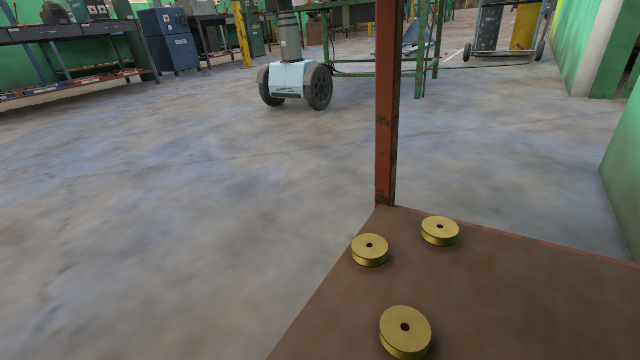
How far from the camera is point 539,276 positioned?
525mm

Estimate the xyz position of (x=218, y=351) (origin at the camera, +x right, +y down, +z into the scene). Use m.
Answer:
(-0.235, 0.397, 0.661)

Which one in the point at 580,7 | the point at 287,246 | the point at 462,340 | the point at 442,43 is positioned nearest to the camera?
the point at 462,340

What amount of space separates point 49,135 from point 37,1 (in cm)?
508.1

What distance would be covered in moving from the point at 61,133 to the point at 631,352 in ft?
10.95

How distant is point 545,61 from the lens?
3.17 metres

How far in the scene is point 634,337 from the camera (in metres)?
0.42

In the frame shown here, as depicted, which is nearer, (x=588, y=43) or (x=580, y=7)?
(x=588, y=43)

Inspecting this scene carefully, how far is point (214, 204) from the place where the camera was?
1213mm

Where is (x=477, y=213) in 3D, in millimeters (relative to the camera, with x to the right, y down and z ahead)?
(555, 118, 1007)

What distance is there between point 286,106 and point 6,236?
1.87 metres

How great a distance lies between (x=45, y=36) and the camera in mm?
3115

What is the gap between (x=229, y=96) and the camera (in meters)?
3.06

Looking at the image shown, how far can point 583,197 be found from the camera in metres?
1.03

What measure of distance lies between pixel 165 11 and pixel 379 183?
5179 millimetres

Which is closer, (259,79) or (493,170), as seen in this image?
(493,170)

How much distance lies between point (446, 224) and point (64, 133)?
9.905ft

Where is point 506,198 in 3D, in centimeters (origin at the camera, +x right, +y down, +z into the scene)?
(69.7, 6.9, 106.7)

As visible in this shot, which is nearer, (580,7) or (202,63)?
(580,7)

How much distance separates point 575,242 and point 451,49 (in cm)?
467.8

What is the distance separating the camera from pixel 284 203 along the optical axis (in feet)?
3.84

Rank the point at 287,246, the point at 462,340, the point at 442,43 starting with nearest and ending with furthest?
the point at 462,340 < the point at 287,246 < the point at 442,43

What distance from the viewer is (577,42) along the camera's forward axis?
218.4cm
